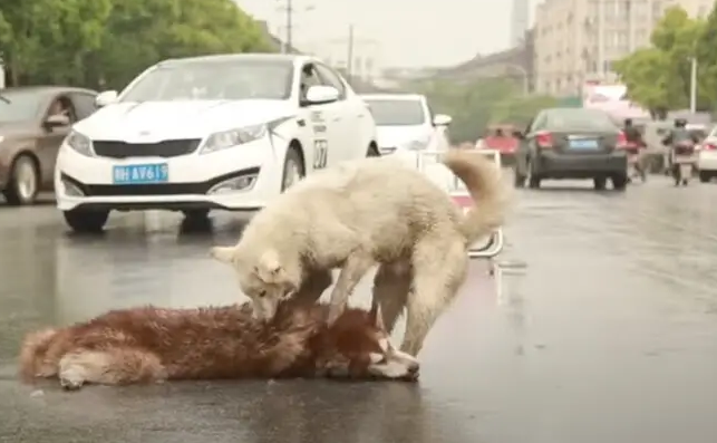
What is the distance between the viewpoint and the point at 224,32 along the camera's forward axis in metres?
55.5

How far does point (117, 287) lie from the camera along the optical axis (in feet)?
29.3

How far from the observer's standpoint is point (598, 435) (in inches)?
191

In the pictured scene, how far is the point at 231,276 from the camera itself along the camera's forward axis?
9.59m

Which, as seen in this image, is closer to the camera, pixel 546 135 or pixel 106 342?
pixel 106 342

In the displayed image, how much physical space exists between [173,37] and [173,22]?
0.49 meters

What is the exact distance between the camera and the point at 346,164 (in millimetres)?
6027

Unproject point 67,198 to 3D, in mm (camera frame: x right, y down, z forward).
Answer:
(-2534, -204, 12840)

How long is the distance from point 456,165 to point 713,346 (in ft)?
5.07

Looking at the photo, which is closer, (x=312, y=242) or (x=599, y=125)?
(x=312, y=242)

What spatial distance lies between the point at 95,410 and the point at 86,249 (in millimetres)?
6606

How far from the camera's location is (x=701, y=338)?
7.04m

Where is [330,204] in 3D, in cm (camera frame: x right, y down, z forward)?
(-11, -7, 579)

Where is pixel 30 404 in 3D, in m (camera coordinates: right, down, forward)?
(-1.19, 0.66, 5.34)

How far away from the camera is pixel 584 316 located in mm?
7837

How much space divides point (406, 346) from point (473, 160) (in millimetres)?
860

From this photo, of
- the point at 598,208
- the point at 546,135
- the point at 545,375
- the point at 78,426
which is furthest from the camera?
the point at 546,135

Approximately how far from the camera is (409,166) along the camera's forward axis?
241 inches

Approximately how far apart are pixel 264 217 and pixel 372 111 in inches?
626

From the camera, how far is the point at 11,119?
62.2ft

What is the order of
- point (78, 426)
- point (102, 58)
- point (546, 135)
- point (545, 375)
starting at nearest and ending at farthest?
1. point (78, 426)
2. point (545, 375)
3. point (546, 135)
4. point (102, 58)

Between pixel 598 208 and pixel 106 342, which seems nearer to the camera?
pixel 106 342

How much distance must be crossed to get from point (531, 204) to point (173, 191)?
26.6 ft
